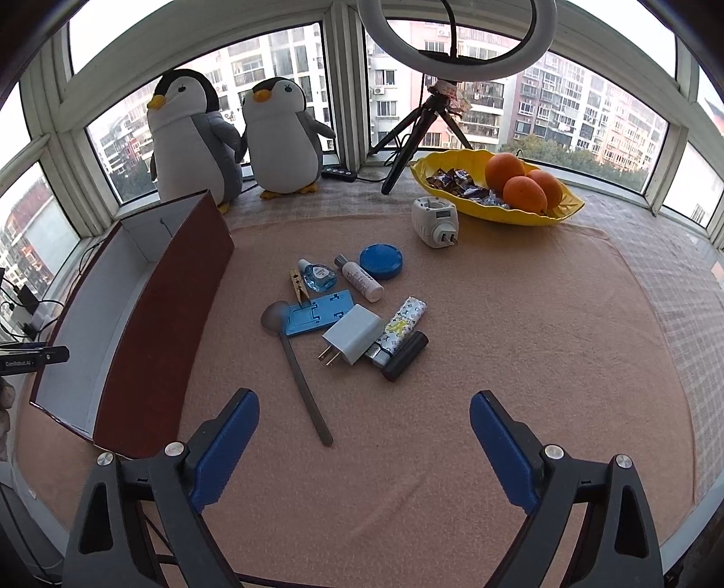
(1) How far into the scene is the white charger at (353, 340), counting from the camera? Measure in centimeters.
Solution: 24 cm
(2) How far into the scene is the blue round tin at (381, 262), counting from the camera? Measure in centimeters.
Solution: 32 cm
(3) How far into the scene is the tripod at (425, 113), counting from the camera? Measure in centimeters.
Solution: 35 cm
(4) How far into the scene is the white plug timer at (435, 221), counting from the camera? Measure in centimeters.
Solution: 31 cm
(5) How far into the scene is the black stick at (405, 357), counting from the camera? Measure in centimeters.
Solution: 24 cm
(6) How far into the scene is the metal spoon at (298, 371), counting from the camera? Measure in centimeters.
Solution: 25 cm
